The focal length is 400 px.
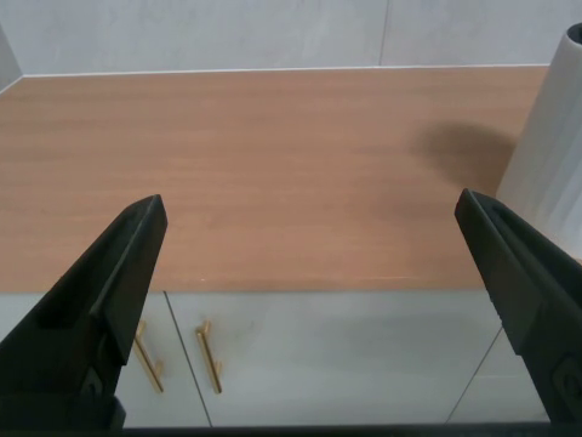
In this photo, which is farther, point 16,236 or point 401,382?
point 401,382

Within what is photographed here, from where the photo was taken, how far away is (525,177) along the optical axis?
43.0cm

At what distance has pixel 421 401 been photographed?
25.61 inches

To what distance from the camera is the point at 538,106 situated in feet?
1.334

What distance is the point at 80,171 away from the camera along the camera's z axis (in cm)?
55.5

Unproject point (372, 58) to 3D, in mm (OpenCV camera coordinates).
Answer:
(177, -346, 855)

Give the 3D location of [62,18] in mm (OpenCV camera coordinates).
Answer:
(-462, -403, 780)

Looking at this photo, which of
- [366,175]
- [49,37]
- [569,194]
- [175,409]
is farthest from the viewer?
[49,37]

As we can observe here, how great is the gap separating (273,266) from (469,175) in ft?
1.034

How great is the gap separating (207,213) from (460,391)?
49.2cm

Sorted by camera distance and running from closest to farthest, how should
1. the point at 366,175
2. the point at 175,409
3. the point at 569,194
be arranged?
the point at 569,194 < the point at 366,175 < the point at 175,409

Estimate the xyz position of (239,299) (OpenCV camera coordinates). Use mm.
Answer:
(-55, 86, 417)

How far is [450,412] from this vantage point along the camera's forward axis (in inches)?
27.22

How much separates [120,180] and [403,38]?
642 mm

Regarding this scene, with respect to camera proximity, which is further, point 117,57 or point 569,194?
point 117,57

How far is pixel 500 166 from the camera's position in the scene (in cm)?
55.9

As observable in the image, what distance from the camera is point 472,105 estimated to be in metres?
0.723

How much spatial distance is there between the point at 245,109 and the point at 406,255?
0.423 m

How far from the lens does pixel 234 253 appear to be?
16.84 inches

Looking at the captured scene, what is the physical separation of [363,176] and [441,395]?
387mm

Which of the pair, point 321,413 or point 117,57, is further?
point 117,57

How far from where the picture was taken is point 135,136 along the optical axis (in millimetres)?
636

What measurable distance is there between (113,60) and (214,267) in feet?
2.149
